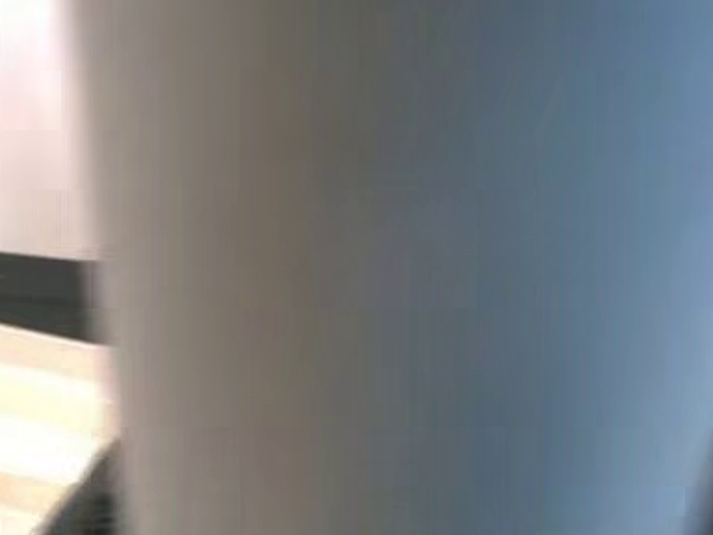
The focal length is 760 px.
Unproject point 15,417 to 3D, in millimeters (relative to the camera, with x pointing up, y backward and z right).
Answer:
(-94, -475, -213)

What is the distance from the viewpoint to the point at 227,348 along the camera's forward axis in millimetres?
69

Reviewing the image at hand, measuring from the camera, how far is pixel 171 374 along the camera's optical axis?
0.072 meters

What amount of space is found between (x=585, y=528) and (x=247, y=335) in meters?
0.036

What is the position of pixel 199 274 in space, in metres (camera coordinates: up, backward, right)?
(-0.001, -0.068, -0.014)

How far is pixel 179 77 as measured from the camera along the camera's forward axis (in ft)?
0.203

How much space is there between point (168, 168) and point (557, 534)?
0.158 feet

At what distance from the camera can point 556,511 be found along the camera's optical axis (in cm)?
6.9

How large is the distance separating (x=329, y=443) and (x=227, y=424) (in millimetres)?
10

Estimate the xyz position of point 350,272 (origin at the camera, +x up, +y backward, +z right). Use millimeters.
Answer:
(0, -63, 0)

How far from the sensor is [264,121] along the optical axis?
6.1 cm

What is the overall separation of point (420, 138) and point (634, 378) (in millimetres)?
28

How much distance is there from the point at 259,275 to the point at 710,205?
3.8cm

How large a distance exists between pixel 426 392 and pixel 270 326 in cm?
1.5

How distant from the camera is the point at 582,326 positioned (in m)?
0.062

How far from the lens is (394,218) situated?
0.061 metres

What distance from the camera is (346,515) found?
0.070m

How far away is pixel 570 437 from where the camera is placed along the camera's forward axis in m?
0.066
